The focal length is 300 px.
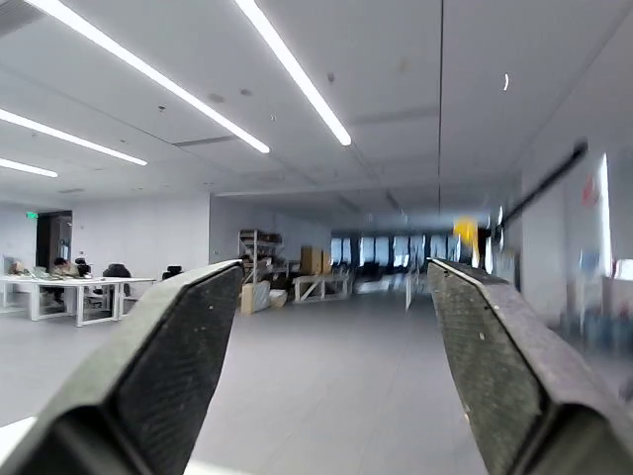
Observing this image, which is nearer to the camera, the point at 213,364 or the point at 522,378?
the point at 522,378

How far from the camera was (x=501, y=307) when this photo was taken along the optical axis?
6.4cm

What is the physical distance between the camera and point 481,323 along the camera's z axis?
68mm

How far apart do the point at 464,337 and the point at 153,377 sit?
0.070 meters

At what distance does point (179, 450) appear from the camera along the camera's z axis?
0.066 metres

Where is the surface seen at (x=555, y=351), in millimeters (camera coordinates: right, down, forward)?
(42, 18, 55)

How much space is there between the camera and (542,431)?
0.052 m

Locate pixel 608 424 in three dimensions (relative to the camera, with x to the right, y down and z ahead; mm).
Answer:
(43, 26, 45)

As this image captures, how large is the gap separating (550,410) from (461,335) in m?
0.028

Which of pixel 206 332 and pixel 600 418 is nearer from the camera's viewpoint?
pixel 600 418

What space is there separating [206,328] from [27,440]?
0.036 m

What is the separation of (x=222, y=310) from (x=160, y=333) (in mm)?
24

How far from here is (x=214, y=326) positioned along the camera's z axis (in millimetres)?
80

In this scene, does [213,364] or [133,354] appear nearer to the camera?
[133,354]

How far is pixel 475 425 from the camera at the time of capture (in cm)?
7.1

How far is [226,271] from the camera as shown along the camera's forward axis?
0.087 meters

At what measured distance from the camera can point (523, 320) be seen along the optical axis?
0.061m

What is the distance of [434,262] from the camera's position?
0.312 feet

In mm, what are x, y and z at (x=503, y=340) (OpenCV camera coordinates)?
(35, 18, 60)
